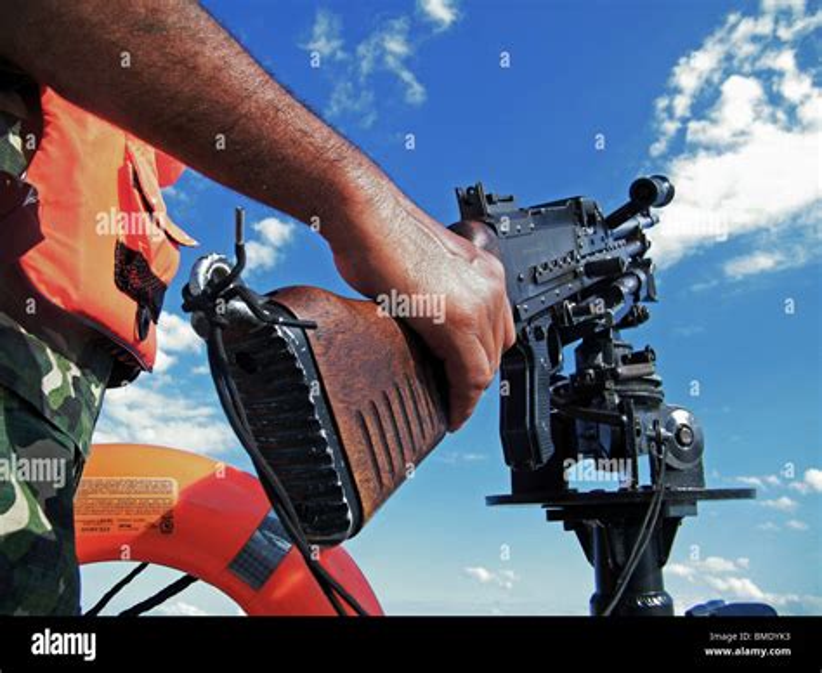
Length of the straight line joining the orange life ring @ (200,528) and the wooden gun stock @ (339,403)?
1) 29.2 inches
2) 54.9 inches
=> 1
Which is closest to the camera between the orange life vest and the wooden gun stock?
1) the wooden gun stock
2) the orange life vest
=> 1
